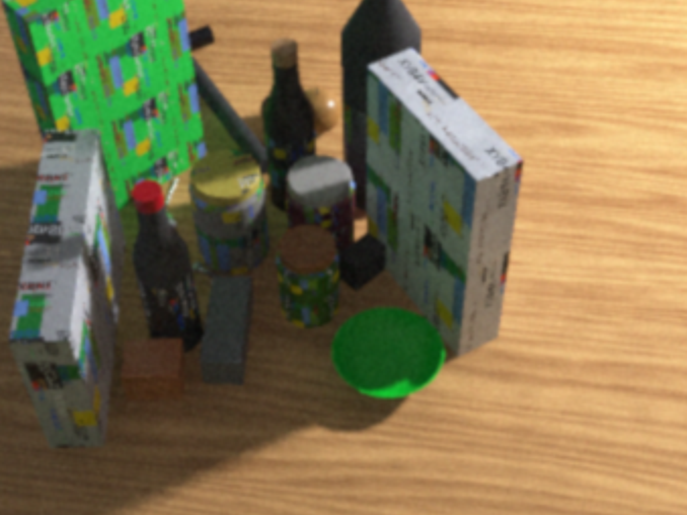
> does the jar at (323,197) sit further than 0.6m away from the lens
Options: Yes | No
Yes
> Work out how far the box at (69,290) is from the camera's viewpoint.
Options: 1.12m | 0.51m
1.12m
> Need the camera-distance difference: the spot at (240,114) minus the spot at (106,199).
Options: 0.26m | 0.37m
0.26m
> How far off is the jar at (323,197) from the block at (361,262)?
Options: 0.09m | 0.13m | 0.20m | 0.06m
0.09m
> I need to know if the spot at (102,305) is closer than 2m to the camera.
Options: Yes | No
Yes
